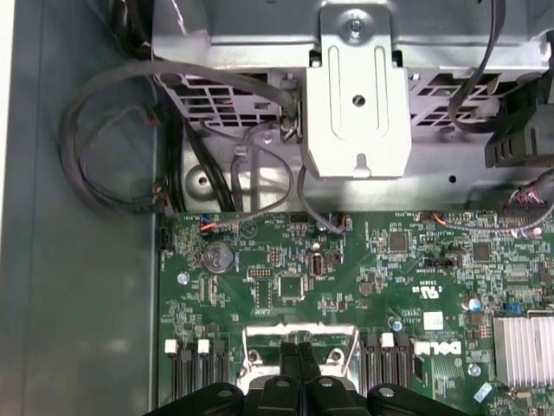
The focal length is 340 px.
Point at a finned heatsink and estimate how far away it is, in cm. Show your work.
Pixel: (524, 349)
Edge pixels: (523, 317), (523, 386)
Size in pixels = 386 − 317 = 69 px
True size ≈ 4.3 cm
Distance from the camera = focal length × true size / size in pixels = 340 × 4.3 / 69 = 21.2 cm
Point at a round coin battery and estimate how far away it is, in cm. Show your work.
Pixel: (217, 256)
Edge pixels: (207, 245), (229, 268)
Size in pixels = √((229 − 207)² + (268 − 245)²) = 32 px
True size ≈ 2.1 cm
Distance from the camera = focal length × true size / size in pixels = 340 × 2.1 / 32 = 22.3 cm
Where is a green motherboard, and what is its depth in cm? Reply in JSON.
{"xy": [363, 287], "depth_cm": 23.1}
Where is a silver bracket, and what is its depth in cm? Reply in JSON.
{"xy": [355, 96], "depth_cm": 16.1}
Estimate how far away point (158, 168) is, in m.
0.236
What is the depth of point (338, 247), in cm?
23.5
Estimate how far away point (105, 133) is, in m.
0.161
